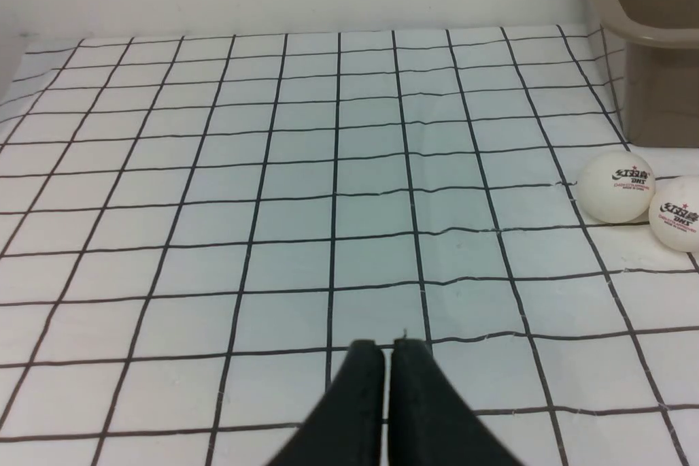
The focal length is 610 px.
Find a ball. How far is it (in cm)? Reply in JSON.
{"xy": [617, 178], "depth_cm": 32.3}
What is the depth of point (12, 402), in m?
0.270
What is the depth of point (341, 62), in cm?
50.7
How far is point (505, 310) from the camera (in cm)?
29.9
